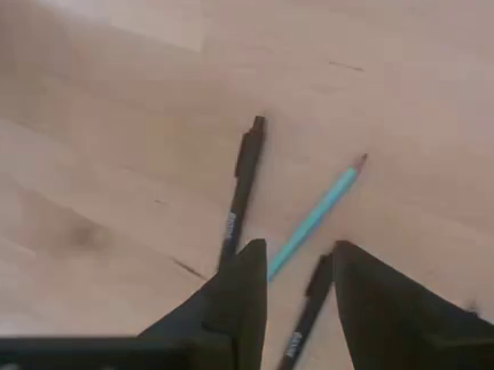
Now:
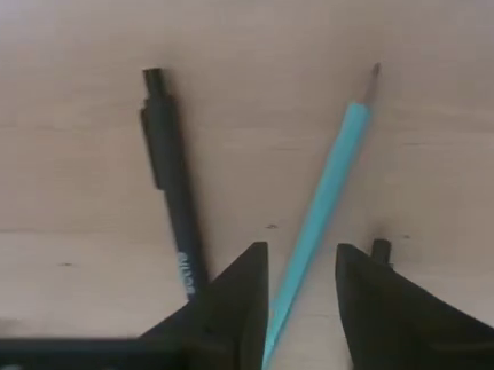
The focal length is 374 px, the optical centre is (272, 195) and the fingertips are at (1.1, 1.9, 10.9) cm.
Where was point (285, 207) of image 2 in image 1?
[297, 208]
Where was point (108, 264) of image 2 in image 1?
[184, 207]
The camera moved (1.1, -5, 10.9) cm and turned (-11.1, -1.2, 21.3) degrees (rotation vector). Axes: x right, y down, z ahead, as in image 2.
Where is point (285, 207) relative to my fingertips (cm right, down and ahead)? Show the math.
Same point in image 1: (297, 208)
Lens distortion: small
Without the rotation = (297, 208) rotated by (11.1, 1.2, -21.3) degrees = (295, 125)
Shift in y = 125 - 207 = -82 px
Pixels from centre = 125 - 195 = -70 px
Depth = (focal length × move down - pixels from centre × move ahead) / shift = (374 × (-5) - (-70) × 10.9) / (-82) = (-1870 - (-763)) / (-82) = -1107 / (-82) = 13.5 cm
Right of the camera = (x - centre x) × depth / focal length = (285 - 272) × 13.5 / 374 = 0.5 cm
Down from the camera = (y - centre y) × depth / focal length = (207 - 195) × 13.5 / 374 = 0.4 cm
Offset = (right, down, depth) - fingertips = (0.5, 0.4, 13.5) - (1.1, 1.9, 10.9) = (-0.6, -1.5, 2.6) cm
Between the fingers? no
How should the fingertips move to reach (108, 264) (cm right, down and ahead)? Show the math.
Same point in image 1: (184, 207)
Lens distortion: small
Without the rotation = (184, 207) rotated by (11.1, 1.2, -21.3) degrees = (189, 166)
Shift in y = 166 - 264 = -98 px
Pixels from centre = 166 - 195 = -29 px
Depth = (focal length × move down - pixels from centre × move ahead) / shift = (374 × (-5) - (-29) × 10.9) / (-98) = (-1870 - (-316.1)) / (-98) = -1553.9 / (-98) = 15.9 cm
Right of the camera = (x - centre x) × depth / focal length = (108 - 272) × 15.9 / 374 = -7.0 cm
Down from the camera = (y - centre y) × depth / focal length = (264 - 195) × 15.9 / 374 = 2.9 cm
Offset = (right, down, depth) - fingertips = (-7.0, 2.9, 15.9) - (1.1, 1.9, 10.9) = (-8.1, 1.0, 5.0) cm
Between the fingers? no
